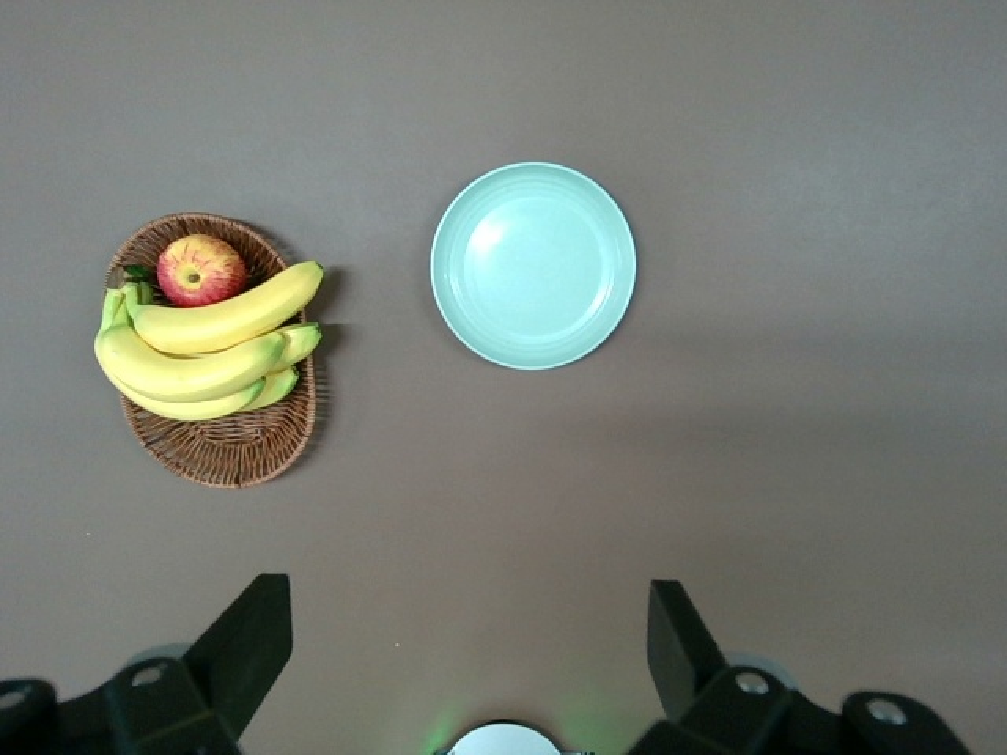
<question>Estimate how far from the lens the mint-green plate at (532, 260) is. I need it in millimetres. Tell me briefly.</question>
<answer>Somewhere near 609 millimeters.</answer>
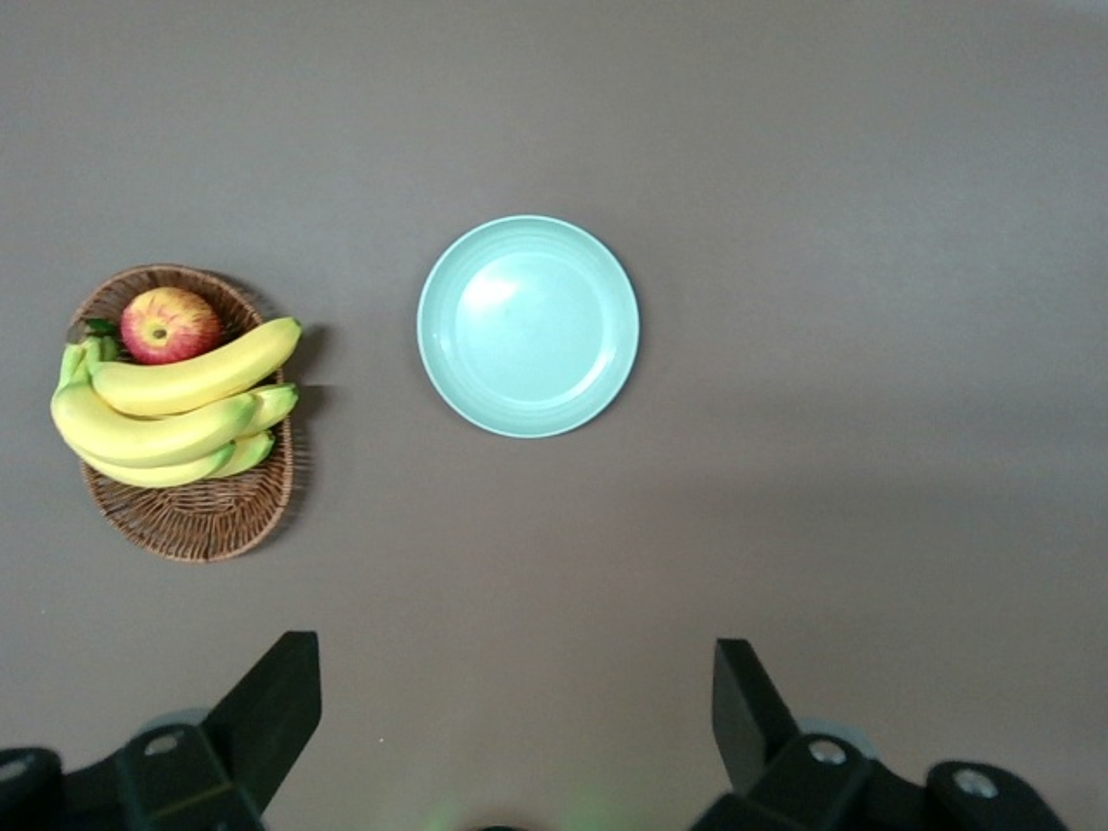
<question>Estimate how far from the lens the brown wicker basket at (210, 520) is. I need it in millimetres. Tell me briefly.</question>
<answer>Somewhere near 658 millimeters.</answer>
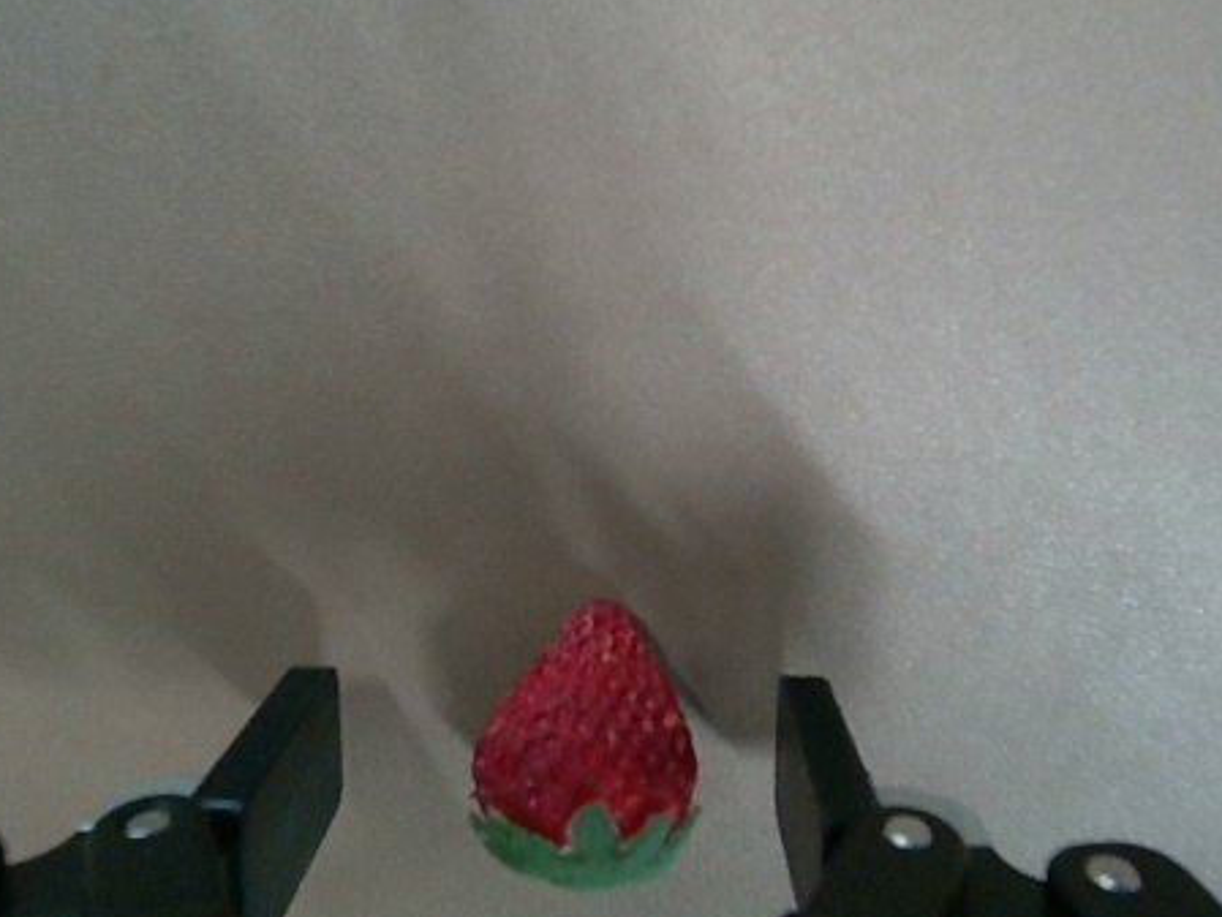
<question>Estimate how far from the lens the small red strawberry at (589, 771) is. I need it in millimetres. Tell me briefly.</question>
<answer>Somewhere near 132 millimeters.</answer>
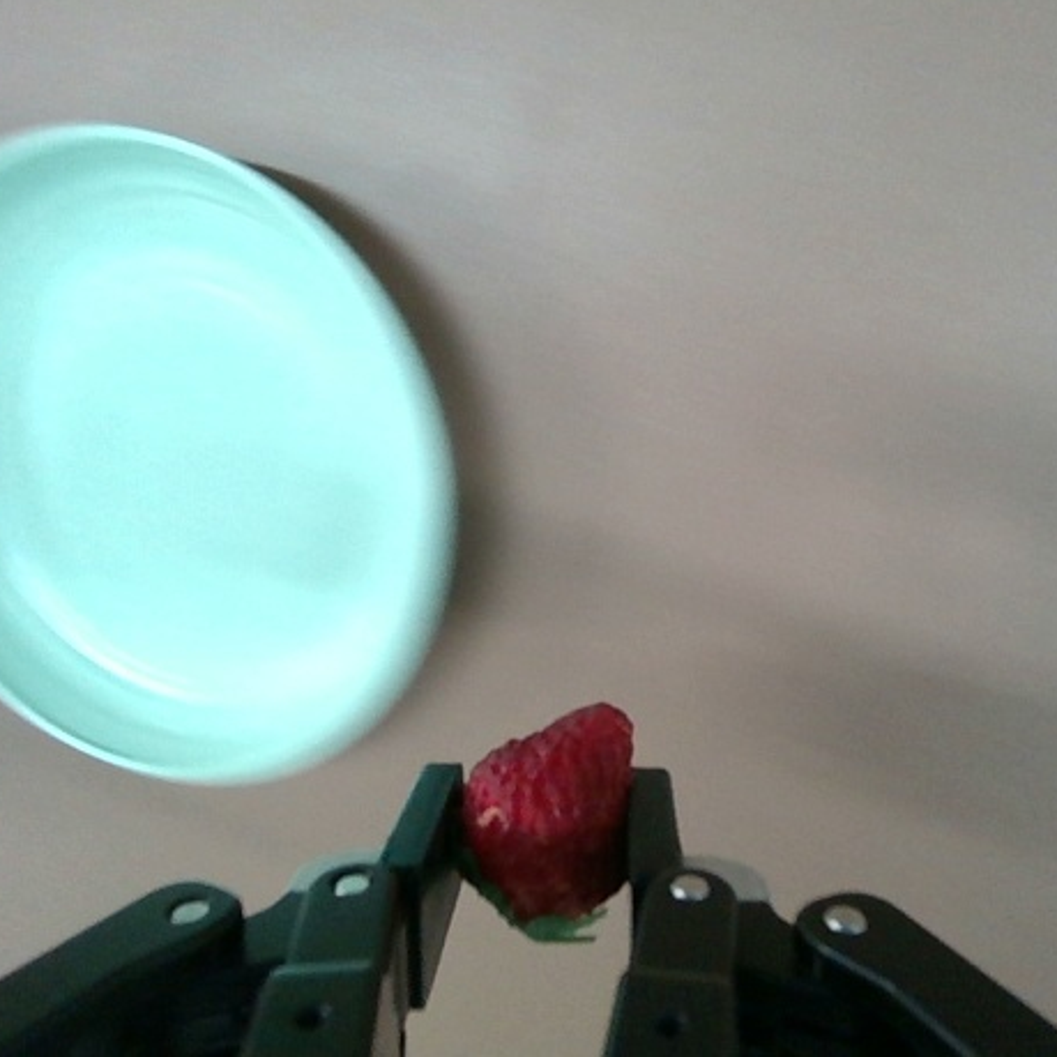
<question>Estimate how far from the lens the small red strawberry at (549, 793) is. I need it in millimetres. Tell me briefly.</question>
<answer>Somewhere near 136 millimeters.</answer>
